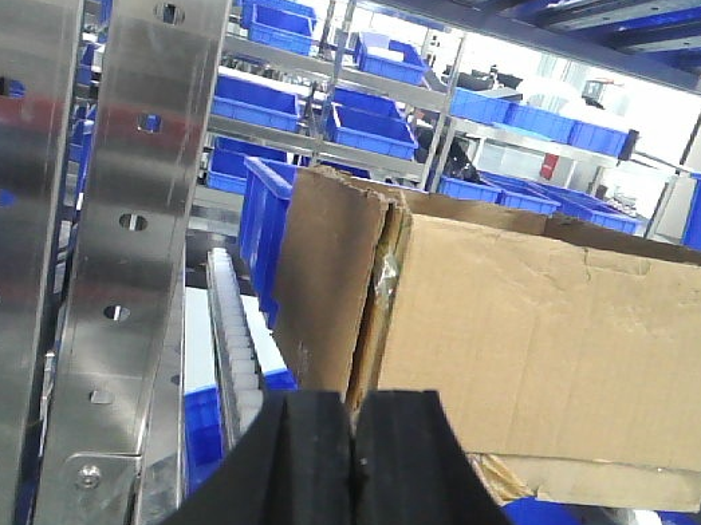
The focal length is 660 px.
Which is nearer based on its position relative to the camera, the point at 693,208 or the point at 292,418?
the point at 292,418

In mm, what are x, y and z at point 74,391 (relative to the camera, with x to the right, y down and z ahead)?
(-138, 65, 335)

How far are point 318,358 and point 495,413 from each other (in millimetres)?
128

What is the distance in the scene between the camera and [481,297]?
16.99 inches

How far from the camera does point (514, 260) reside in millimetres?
434

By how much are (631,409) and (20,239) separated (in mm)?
420

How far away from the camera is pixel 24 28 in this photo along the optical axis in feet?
0.860

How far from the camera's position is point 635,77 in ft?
3.258

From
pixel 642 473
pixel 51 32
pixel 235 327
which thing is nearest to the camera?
pixel 51 32

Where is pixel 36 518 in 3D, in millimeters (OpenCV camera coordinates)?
(-163, 134, 351)

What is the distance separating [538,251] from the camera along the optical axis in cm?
44.0

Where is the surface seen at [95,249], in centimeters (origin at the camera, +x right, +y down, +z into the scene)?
(-12.0, -0.6, 31.4)

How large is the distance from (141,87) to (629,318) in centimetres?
35.9

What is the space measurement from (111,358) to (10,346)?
0.048 metres

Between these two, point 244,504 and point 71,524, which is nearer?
point 244,504

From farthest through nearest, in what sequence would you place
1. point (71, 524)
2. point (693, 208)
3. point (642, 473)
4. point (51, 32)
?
point (693, 208), point (642, 473), point (71, 524), point (51, 32)

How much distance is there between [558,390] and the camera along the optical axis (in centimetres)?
46.9

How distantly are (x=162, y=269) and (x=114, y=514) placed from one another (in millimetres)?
139

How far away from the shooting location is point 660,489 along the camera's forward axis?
0.526 meters

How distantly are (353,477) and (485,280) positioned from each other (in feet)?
1.146

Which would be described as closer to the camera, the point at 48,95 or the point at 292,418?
the point at 292,418

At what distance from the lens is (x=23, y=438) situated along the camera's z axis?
0.327 m

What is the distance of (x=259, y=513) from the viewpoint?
8.0 cm
